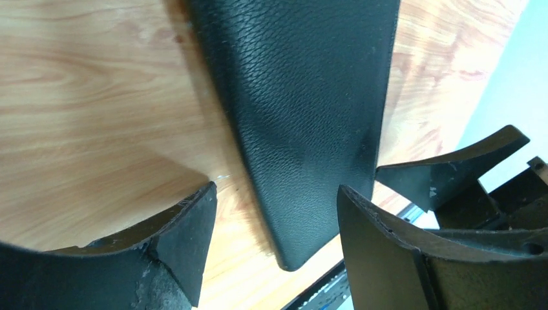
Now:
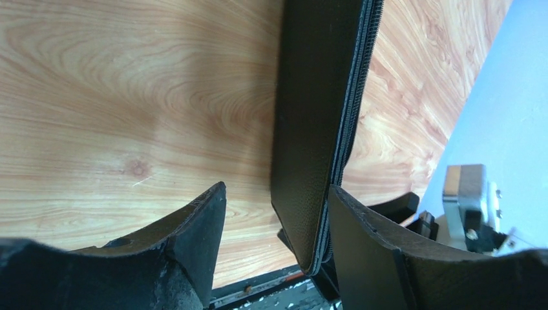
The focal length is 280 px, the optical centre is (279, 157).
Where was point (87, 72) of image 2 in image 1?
out of view
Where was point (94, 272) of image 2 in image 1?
on the gripper
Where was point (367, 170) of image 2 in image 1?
hidden
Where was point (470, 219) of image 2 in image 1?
moved
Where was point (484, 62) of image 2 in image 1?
out of view
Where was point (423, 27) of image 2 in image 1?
out of view
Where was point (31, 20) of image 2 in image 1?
out of view
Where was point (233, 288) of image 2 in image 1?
out of view
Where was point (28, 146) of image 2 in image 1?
out of view
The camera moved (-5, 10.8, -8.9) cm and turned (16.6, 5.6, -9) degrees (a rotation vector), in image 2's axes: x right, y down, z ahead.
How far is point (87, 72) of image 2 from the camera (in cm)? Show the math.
Match in image 1: out of view, so can't triangulate
Depth by eye ~ 13.5 cm
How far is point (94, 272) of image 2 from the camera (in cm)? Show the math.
Match in image 1: it moves with the camera, so can't triangulate
Depth by eye ~ 4.5 cm
